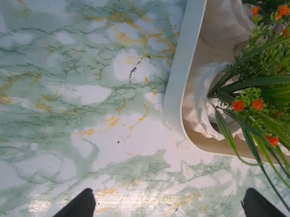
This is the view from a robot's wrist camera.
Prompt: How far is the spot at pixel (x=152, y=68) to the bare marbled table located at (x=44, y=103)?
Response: Just about 13.9 centimetres.

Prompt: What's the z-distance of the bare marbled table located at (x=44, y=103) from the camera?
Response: About 19.7 centimetres from the camera.

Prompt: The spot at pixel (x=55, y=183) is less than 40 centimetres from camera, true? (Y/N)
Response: Y

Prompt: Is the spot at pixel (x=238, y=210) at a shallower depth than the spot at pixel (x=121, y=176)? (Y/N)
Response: N

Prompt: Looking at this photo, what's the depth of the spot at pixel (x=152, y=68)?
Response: Depth: 22.8 centimetres.

